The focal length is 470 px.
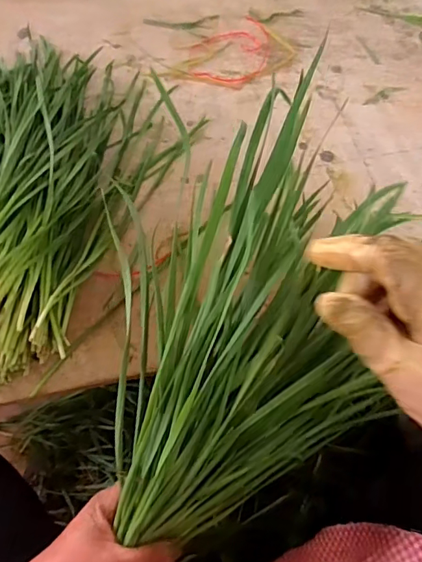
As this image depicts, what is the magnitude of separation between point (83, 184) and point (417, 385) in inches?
15.41

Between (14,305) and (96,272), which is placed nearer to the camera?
(14,305)

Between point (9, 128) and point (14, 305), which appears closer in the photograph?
point (14, 305)

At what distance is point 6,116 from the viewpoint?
522mm

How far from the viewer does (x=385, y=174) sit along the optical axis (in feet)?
1.851

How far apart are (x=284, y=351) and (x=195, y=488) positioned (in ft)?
0.394

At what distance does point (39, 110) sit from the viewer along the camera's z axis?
51.8 cm

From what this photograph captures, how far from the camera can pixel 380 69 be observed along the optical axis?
64.9 centimetres

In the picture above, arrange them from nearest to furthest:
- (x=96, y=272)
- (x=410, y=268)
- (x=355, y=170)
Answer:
(x=410, y=268) < (x=96, y=272) < (x=355, y=170)

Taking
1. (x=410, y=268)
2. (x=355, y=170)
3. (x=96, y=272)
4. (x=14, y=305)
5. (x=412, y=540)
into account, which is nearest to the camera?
(x=410, y=268)

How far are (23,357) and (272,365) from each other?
0.771ft

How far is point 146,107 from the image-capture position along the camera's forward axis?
2.007ft

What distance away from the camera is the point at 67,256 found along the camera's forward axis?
0.486 m

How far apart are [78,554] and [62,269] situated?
258mm

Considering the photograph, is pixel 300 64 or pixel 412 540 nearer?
pixel 412 540

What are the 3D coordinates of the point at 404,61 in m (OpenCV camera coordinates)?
(0.264, -0.299, 0.652)

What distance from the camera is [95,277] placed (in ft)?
1.585

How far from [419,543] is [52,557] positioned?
0.898ft

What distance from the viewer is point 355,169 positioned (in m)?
0.567

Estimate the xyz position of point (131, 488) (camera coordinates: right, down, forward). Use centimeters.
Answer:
(-5.8, 15.0, 33.7)

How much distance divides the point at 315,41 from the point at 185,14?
0.194m

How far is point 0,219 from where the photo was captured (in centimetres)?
42.6

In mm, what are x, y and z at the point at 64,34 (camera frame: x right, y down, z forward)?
(-207, -348, 662)
